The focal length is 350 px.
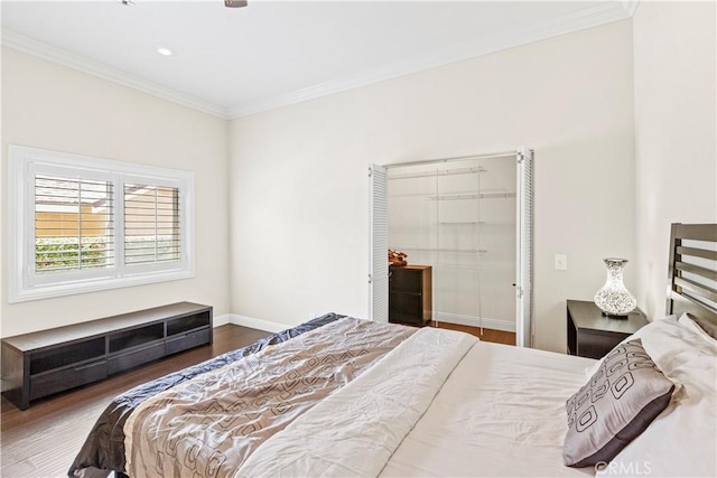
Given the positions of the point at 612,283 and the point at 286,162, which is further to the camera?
the point at 286,162

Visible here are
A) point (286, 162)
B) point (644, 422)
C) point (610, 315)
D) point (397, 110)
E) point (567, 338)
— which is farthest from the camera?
point (286, 162)

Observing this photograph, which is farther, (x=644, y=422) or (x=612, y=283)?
(x=612, y=283)

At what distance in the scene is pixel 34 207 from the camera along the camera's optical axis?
125 inches

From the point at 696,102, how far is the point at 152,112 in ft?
15.5

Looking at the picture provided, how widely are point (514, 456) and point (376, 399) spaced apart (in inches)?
20.5

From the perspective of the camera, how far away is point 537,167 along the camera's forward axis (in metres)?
3.02

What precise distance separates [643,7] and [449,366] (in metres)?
2.78

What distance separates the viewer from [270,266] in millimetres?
4645

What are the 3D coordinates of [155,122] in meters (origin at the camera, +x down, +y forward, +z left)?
(-1.36, 4.11, 2.38)

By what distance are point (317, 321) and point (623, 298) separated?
83.7 inches

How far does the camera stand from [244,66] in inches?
144

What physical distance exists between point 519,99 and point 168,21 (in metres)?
3.03

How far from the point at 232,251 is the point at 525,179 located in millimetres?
3909

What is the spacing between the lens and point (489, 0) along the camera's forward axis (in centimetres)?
263

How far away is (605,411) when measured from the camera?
3.53ft

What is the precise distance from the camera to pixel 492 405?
1.44m

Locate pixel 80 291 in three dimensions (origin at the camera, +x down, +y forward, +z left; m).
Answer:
(0.52, 3.46, 2.75)

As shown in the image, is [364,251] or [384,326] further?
[364,251]

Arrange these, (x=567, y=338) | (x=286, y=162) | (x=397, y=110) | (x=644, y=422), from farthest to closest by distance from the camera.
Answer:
(x=286, y=162) > (x=397, y=110) > (x=567, y=338) > (x=644, y=422)

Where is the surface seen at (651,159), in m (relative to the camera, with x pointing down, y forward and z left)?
(-0.52, 2.28, -1.91)

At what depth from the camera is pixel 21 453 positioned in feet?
7.06

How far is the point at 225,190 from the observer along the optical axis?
5004mm
